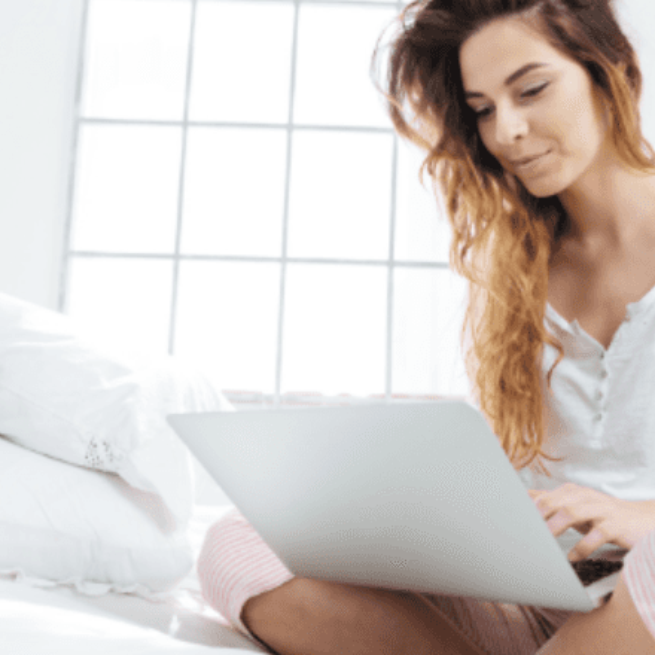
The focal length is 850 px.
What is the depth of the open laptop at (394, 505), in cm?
58.9
